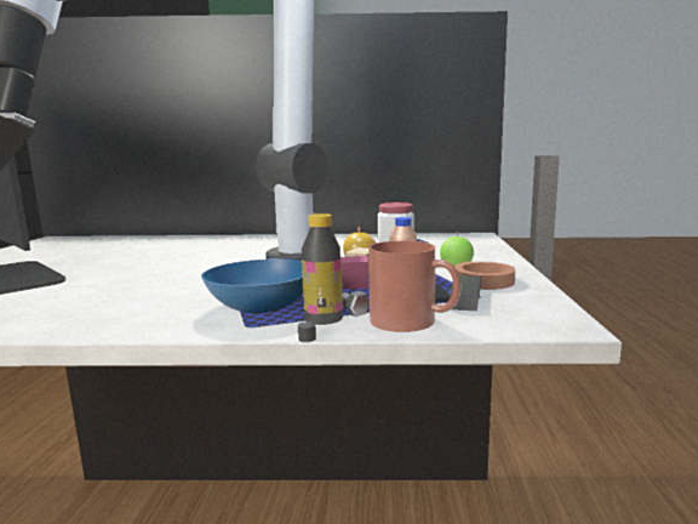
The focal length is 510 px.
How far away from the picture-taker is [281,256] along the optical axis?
94.1 cm

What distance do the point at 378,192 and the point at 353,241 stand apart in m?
0.376

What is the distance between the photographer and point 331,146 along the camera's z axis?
130.6 centimetres

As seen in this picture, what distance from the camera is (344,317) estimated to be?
27.68 inches

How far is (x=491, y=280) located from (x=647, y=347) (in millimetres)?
2035

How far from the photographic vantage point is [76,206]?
1.395 meters

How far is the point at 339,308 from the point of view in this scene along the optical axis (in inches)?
26.88

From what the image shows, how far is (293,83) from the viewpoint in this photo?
2.954ft

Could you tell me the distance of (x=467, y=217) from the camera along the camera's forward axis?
4.326 ft

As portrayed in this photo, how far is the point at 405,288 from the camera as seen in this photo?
0.626 metres

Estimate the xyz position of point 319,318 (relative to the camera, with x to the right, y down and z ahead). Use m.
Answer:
(-0.039, 0.074, 0.673)

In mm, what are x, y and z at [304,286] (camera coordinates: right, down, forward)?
(-58, 33, 677)

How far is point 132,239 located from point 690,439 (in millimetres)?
1844

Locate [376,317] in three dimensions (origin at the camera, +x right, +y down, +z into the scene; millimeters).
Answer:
(36, 71, 654)

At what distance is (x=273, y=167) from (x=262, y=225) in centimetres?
45.7

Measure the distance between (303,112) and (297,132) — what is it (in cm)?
3.8

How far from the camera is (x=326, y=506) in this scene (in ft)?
4.646
